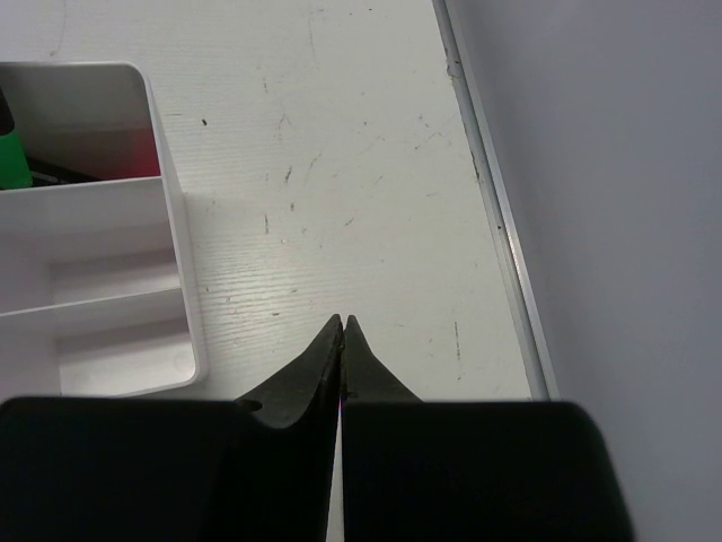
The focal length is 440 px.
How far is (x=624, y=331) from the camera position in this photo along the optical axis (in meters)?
0.336

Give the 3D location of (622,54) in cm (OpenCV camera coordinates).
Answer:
(18.3, -15.6, 30.6)

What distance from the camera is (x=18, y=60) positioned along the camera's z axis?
32.0 centimetres

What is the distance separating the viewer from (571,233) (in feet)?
1.222

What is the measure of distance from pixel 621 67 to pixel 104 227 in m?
0.356

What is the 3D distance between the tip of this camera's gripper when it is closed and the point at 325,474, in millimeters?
98

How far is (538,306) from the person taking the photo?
0.392m

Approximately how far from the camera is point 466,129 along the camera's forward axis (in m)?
0.398

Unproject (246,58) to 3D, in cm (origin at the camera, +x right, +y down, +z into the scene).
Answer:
(-9.5, -18.1, 36.3)

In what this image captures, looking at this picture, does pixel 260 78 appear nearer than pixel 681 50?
No

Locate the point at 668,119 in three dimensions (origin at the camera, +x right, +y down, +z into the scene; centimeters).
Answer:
(19.8, -10.2, 28.2)

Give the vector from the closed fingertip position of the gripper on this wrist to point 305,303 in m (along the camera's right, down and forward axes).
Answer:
(-0.035, 0.002, 0.179)

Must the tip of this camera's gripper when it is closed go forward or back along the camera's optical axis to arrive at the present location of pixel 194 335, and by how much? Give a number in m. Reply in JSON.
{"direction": "forward", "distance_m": 0.081}

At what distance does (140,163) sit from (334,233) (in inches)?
5.60

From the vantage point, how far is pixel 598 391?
0.364 m

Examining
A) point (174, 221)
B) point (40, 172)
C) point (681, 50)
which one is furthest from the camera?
point (681, 50)

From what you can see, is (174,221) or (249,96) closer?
(174,221)

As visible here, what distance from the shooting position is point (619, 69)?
1.015ft

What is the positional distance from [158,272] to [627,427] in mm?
372

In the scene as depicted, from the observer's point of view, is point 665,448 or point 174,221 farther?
point 665,448

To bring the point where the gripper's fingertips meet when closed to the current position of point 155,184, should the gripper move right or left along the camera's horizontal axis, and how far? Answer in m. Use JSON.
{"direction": "left", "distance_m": 0.094}

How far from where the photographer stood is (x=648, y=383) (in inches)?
12.69

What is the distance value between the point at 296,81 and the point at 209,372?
243mm

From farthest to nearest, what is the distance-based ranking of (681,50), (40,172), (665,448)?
(665,448), (681,50), (40,172)

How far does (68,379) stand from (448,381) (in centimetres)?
26.1

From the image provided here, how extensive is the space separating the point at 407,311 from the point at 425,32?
0.266 metres

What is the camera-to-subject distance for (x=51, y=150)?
0.790 ft
